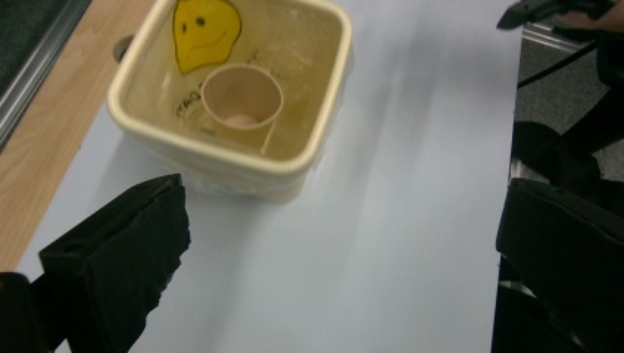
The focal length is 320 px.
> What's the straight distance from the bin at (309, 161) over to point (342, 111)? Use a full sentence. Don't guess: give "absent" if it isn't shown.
Measured point to point, the bin at (309, 161) and point (342, 111) are 0.193 m apart.
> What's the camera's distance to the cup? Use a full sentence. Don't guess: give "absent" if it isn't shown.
The cup is at a depth of 0.365 m.
